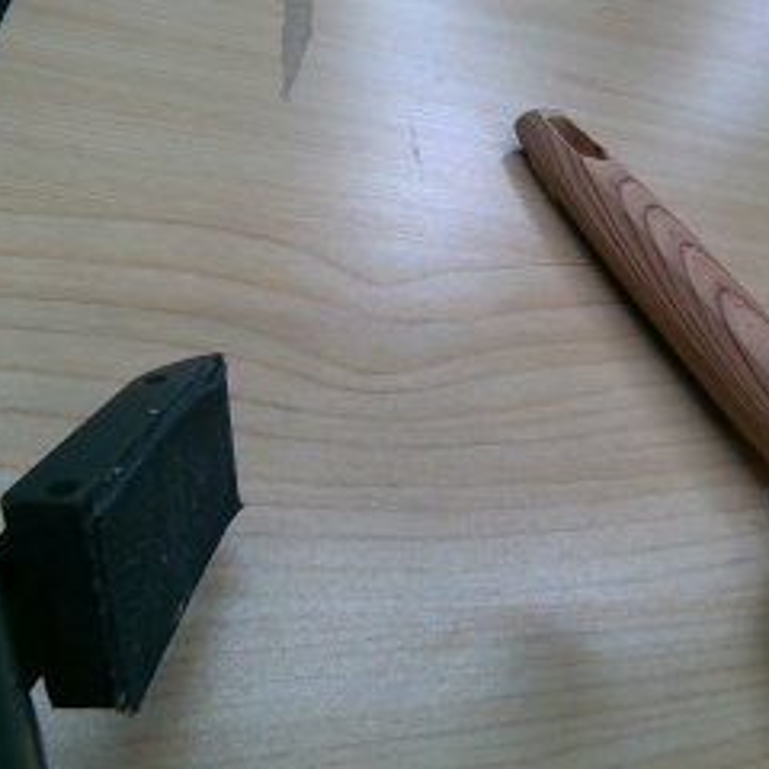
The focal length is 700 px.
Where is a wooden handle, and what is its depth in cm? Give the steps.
Position in the image: (725, 338)
Edges: (634, 300), (699, 248)
Apparent size = sqrt((699 - 634)^2 + (300 - 248)^2) = 83 px
Actual size ≈ 1.9 cm
Distance from the camera = focal length * actual size / apparent size = 700 * 1.9 / 83 = 16.0 cm
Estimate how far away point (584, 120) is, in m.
0.22
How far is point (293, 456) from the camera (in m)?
0.12
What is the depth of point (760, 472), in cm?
14.9
